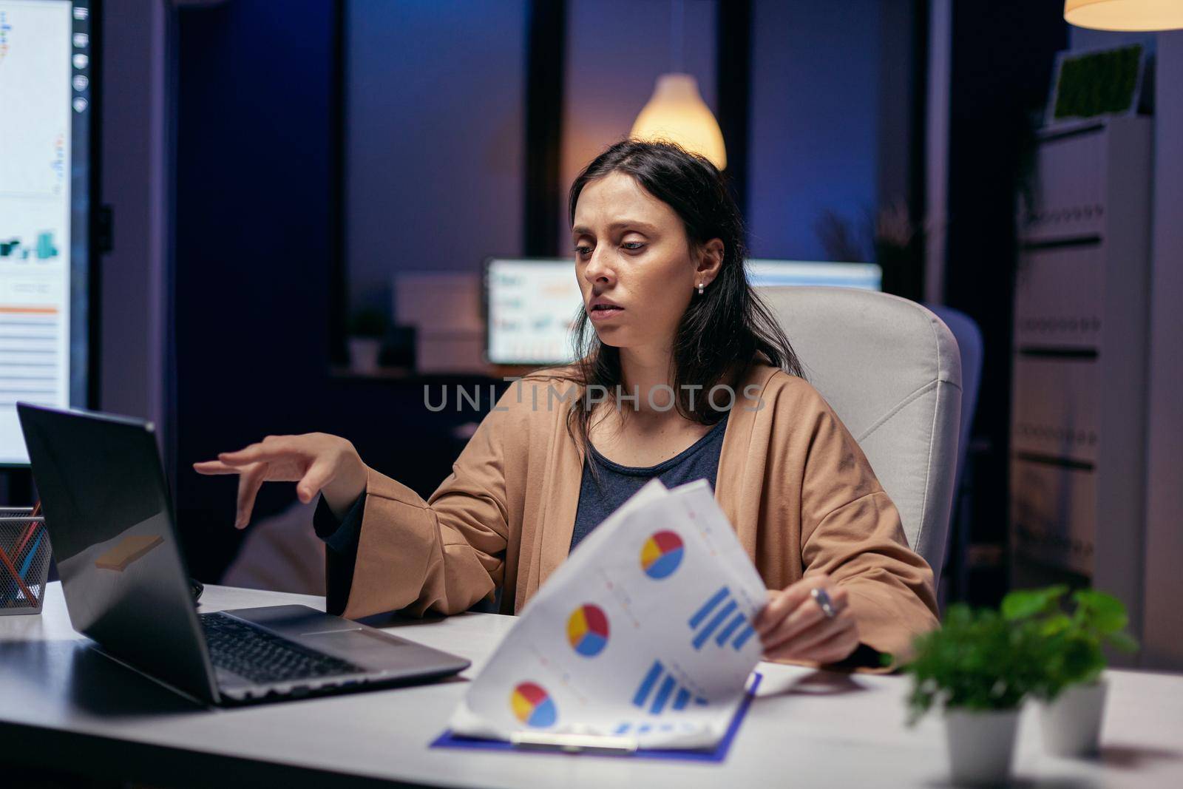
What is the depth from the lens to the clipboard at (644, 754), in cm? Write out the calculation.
Edges: (429, 748), (760, 687)
Real span parallel to the image plane ≈ 24.2 cm
Span in the image = √((760 − 429)² + (748 − 687)²) = 337 px
Focal length ≈ 1080 px
Distance = focal length × real span ÷ span in the image = 1080 × 24.2 ÷ 337 = 77.6 cm
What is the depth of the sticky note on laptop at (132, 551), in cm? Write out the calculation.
Edges: (95, 565), (162, 538)
Real span parallel to the image plane ≈ 5.9 cm
Span in the image = √((162 − 95)² + (565 − 538)²) = 72 px
Distance = focal length × real span ÷ span in the image = 1080 × 5.9 ÷ 72 = 88.5 cm
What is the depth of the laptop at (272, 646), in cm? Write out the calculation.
Edges: (20, 405), (401, 686)
Real span parallel to the image plane ≈ 40.3 cm
Span in the image = √((401 − 20)² + (686 − 405)²) = 473 px
Distance = focal length × real span ÷ span in the image = 1080 × 40.3 ÷ 473 = 92.0 cm
